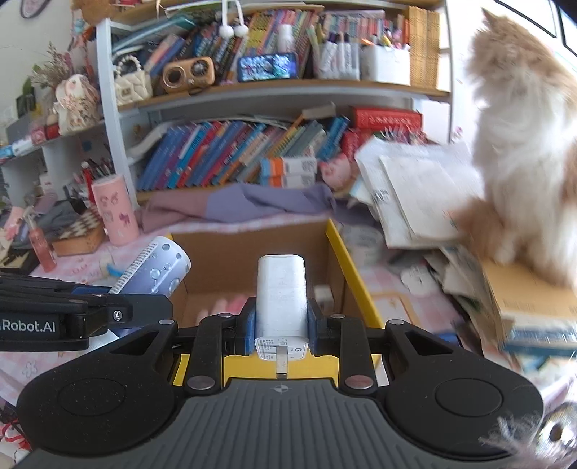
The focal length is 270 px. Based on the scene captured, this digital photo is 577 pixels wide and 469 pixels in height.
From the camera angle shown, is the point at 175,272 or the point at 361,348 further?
the point at 175,272

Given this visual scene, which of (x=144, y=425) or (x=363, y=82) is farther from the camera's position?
(x=363, y=82)

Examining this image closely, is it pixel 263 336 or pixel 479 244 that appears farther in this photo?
pixel 479 244

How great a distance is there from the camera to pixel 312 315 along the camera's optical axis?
0.108 meters

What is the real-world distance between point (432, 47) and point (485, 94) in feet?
1.589

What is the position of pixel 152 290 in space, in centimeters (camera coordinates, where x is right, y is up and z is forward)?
(-7.5, -2.9, 14.4)

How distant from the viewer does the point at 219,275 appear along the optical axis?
0.413 meters

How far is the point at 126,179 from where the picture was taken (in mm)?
680

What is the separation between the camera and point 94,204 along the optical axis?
2.352ft

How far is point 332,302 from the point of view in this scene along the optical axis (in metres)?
0.365

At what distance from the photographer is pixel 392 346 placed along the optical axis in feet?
0.247

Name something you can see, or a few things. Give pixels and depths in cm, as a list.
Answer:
- white charger block (281,299): 11.9 cm
- bottle (157,269): 15.0 cm
- box (355,274): 26.9 cm

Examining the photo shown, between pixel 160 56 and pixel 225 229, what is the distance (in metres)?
0.526

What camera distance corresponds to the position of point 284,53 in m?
0.536

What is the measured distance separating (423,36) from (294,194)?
1.939ft

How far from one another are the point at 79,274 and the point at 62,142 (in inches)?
26.98

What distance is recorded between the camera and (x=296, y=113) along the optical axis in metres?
0.765

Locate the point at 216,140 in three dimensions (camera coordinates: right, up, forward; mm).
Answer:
(-177, 280, 707)
